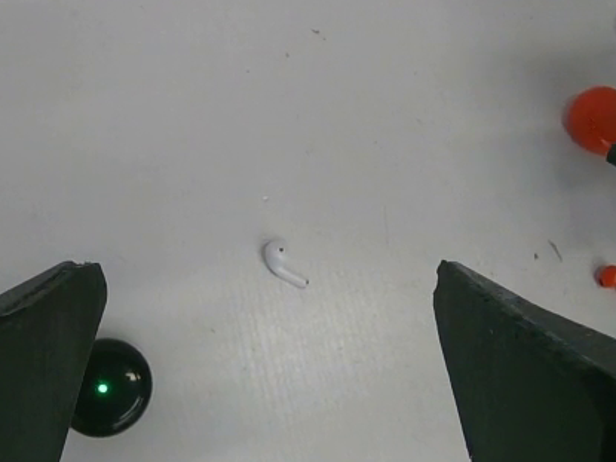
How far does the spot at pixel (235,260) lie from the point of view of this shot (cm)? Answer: 33.9
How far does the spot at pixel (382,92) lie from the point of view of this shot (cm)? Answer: 38.8
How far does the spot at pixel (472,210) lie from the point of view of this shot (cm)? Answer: 39.1
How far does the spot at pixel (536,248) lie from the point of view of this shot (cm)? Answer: 39.9
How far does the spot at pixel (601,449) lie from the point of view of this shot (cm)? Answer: 7.8
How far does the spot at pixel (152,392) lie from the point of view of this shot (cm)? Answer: 30.4
